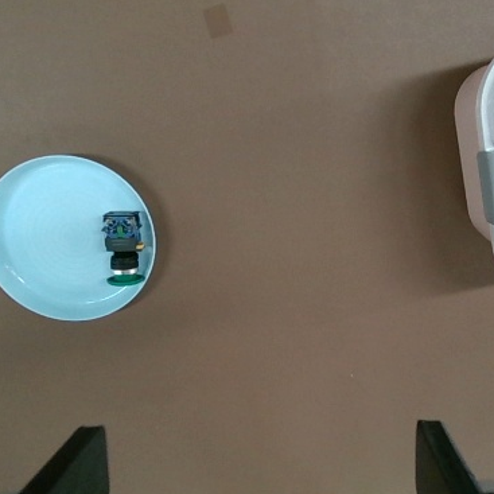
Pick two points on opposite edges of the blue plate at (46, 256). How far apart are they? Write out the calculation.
Physical size ≈ 18.2 cm
Edge pixels: (67, 156), (67, 319)
Size in the image = 319 - 156 = 163 px
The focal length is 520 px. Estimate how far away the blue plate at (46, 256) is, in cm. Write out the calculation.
Distance = focal length × physical size / size in the image = 520 × 18.2 / 163 = 58.1 cm
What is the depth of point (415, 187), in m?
0.59
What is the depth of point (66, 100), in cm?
53.7
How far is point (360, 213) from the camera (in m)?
0.59
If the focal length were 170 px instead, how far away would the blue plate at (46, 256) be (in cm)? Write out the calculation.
Distance = focal length × physical size / size in the image = 170 × 18.2 / 163 = 19.0 cm
